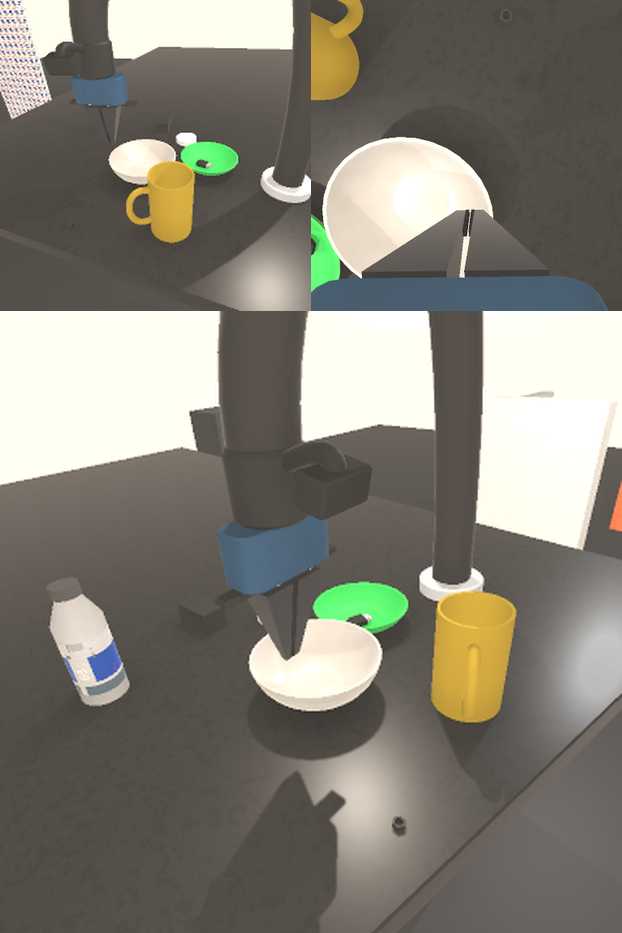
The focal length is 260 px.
[request] How much farther off is the bowl near (396, 198) than the mug near (315, 53)? Round it. Say it as you would aloud.
[reply] eight centimetres
[request] Which is further off, the spot at pixel (372, 214) or the spot at pixel (359, 159)?
[reply] the spot at pixel (372, 214)
[request] Depth of the spot at pixel (430, 120) from the viewer? Round it. Say it as you would aloud.
[reply] twenty-four centimetres
[request] Next, the distance between the bowl near (396, 198) and the spot at pixel (527, 100). Round it. Say it as you would aloud.
[reply] sixteen centimetres
[request] In this picture, how far from the camera is the spot at pixel (566, 7)? Round it. Say it as you would aloud.
[reply] twenty-one centimetres
[request] Based on this photo, what's the distance between the spot at pixel (359, 159) and the mug near (315, 53)? Round it. Say it as you would aloud.
[reply] eight centimetres
